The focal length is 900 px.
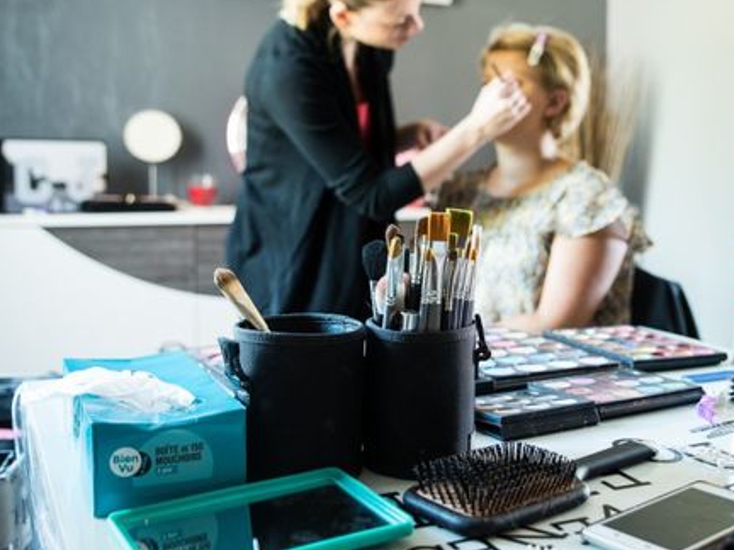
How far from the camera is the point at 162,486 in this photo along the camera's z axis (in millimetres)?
753

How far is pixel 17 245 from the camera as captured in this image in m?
2.77

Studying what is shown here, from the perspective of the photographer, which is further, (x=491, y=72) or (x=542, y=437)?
(x=491, y=72)

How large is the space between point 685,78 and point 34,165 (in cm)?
227

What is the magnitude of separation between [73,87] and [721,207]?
2.28 meters

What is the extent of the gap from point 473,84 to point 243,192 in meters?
1.99

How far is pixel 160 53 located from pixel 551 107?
5.78ft

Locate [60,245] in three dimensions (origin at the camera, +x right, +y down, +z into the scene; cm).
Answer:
(-92, -9, 279)

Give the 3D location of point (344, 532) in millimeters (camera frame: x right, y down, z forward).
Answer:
(-17, 193, 684)

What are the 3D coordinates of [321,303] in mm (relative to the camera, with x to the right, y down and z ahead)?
(-84, 53, 1714)

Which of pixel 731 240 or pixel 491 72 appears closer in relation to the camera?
pixel 491 72

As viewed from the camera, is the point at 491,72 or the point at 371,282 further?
the point at 491,72

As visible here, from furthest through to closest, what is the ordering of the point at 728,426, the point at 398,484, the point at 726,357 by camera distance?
the point at 726,357 → the point at 728,426 → the point at 398,484

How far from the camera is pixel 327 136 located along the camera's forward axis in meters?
1.63

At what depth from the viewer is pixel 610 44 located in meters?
3.73

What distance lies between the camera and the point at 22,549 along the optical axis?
98cm

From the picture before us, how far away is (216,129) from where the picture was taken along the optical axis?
10.9ft

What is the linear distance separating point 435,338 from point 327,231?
947 millimetres

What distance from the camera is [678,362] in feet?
4.02

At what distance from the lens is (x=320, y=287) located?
1721mm

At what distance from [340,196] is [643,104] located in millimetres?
2205

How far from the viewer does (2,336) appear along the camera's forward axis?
278 cm

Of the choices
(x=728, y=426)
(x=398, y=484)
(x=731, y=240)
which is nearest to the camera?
(x=398, y=484)
